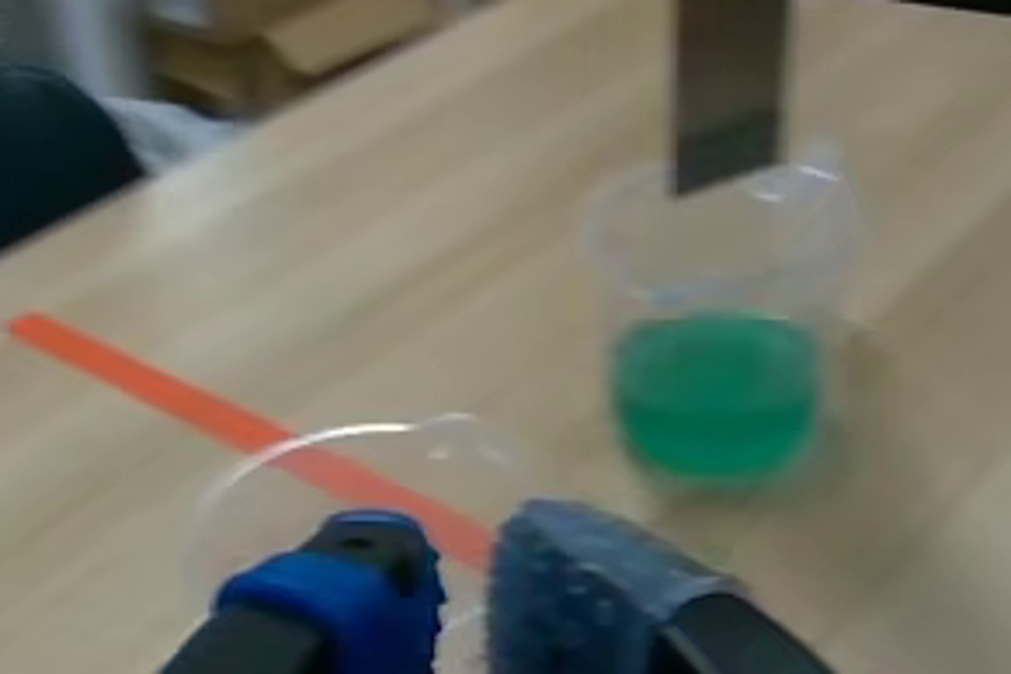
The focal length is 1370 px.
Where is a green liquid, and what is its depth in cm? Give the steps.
Location: (717, 390)
Edges: (613, 399), (818, 399)
Size in pixels = 818 − 613 = 205 px
Real size ≈ 7.0 cm
Depth = focal length × real size ÷ size in pixels = 1370 × 7.0 ÷ 205 = 46.8 cm
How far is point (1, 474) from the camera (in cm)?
54.9
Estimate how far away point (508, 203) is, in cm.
67.5
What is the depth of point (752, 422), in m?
0.466
